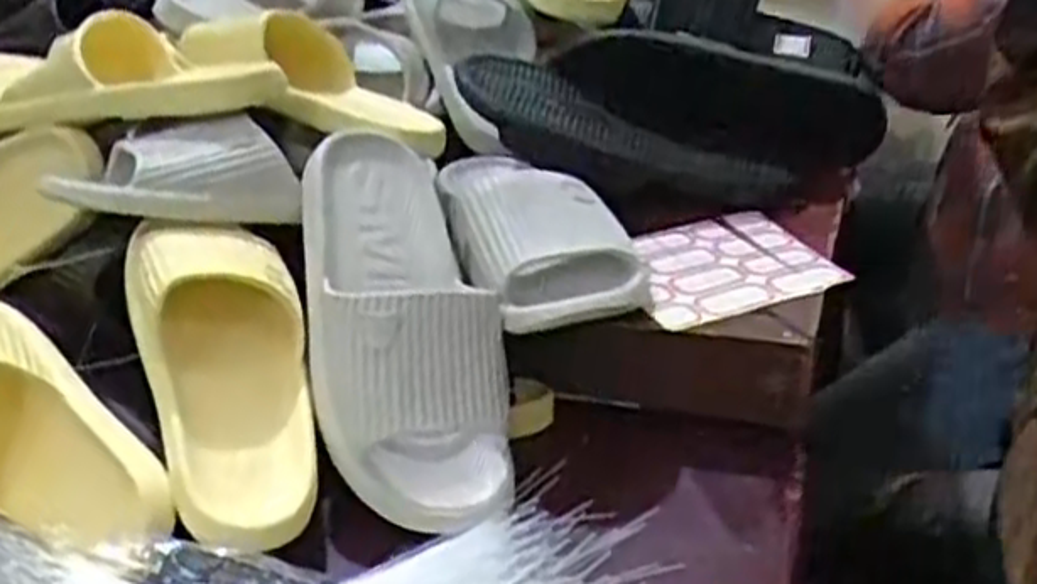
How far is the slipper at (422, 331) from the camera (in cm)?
69.3
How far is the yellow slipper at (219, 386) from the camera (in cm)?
66.3
